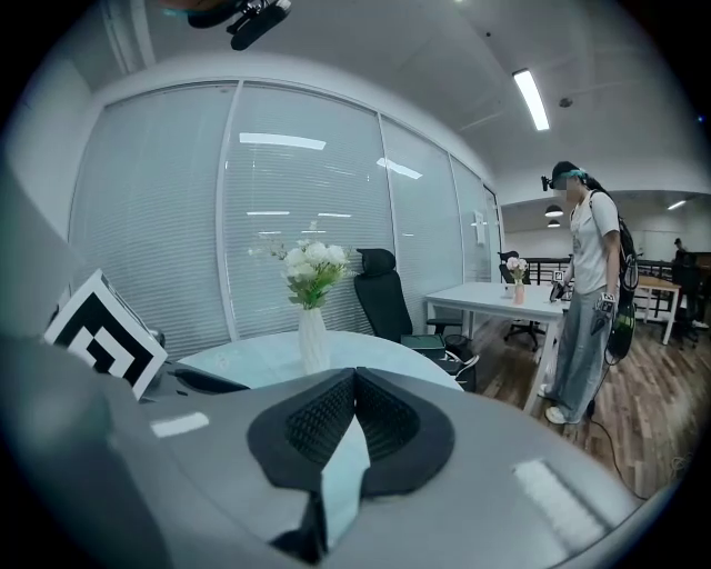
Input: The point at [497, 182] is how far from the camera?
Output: 2.65 m
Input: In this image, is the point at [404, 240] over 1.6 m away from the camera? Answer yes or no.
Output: no
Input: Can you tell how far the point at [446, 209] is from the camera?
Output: 1.56 m
